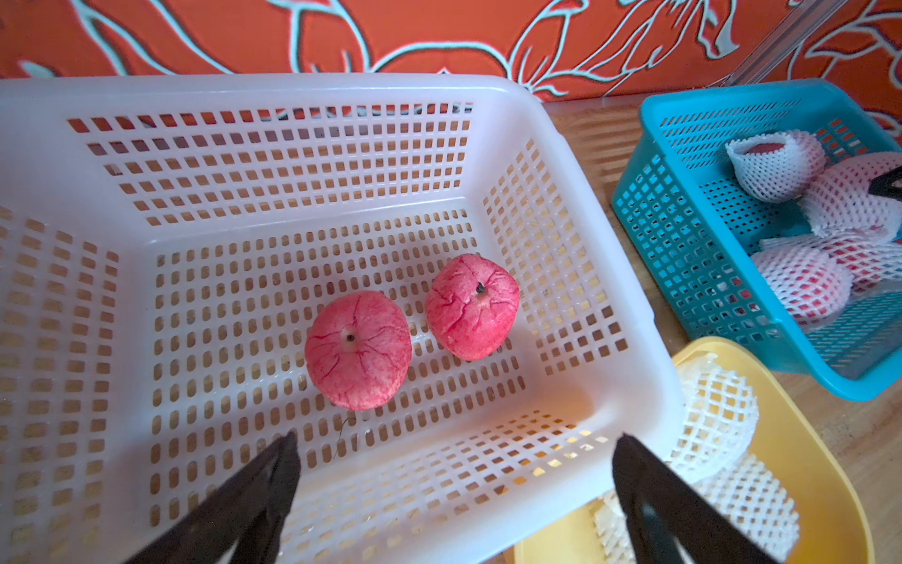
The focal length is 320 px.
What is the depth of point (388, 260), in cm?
28.1
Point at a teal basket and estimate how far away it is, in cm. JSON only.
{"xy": [696, 226], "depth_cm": 27.1}
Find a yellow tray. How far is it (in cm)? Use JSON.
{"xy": [815, 480], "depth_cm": 23.4}
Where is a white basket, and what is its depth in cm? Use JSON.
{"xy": [229, 200], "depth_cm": 24.2}
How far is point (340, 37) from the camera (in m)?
0.288
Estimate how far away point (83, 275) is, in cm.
19.8
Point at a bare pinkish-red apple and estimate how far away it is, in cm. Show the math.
Position in the image: (358, 351)
Edges: (306, 363), (410, 339)
Size in the image = √((410 − 306)² + (363 − 339)²) = 107 px
True size ≈ 6.1 cm
Distance from the camera = focal length × true size / size in the image = 320 × 6.1 / 107 = 18.2 cm
